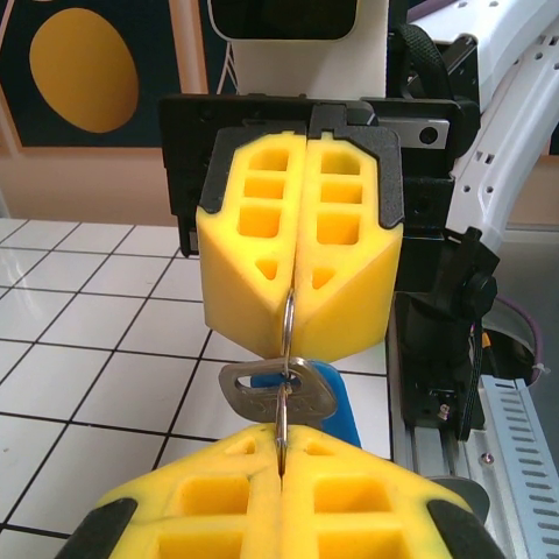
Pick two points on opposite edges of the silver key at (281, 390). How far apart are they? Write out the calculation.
Real size: about 2.6 cm
Opposite edges: (220, 384), (333, 395)
Apparent size = sqrt((333 - 220)^2 + (395 - 384)^2) = 114 px
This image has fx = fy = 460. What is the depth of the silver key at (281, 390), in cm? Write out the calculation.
Depth = focal length * real size / apparent size = 460 * 2.6 / 114 = 10.5 cm
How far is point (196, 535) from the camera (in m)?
0.059
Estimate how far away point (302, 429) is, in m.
0.088
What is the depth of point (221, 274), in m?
0.107
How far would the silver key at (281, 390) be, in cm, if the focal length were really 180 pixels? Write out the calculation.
Depth = focal length * real size / apparent size = 180 * 2.6 / 114 = 4.1 cm
